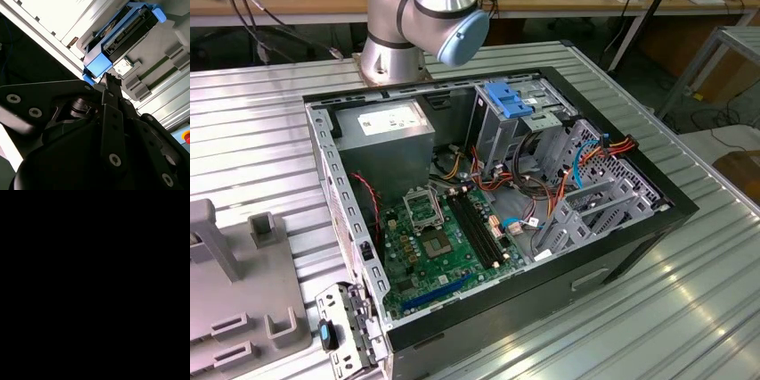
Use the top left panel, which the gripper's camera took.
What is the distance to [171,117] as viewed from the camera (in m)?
0.438

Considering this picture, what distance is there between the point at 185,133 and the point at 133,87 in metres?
0.208

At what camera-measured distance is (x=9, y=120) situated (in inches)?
2.75

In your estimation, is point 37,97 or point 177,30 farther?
point 177,30

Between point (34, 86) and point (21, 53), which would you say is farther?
point (21, 53)

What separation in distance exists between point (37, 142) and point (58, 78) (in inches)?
48.95

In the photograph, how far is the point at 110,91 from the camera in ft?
0.422

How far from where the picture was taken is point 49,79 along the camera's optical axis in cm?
128.1

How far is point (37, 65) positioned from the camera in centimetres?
121.7

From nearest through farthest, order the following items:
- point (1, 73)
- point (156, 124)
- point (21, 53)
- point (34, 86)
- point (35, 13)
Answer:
point (34, 86) < point (156, 124) < point (35, 13) < point (21, 53) < point (1, 73)

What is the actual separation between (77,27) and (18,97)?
10.89 inches

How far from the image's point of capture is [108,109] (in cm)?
9.9

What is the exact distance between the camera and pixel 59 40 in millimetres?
331

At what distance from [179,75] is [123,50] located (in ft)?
0.818

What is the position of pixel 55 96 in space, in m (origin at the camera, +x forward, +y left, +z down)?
(0.092, 0.023, 0.001)

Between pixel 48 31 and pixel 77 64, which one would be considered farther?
pixel 77 64

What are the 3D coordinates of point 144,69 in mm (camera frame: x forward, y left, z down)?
(355, -113, -59)

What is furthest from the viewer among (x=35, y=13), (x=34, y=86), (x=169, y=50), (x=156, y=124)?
(x=169, y=50)

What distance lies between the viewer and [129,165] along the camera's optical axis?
75 mm

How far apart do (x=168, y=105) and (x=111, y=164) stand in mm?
403

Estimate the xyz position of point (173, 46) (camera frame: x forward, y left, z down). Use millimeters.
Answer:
(324, -165, -101)

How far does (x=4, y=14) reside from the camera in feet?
0.988

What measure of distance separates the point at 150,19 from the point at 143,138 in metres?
0.135
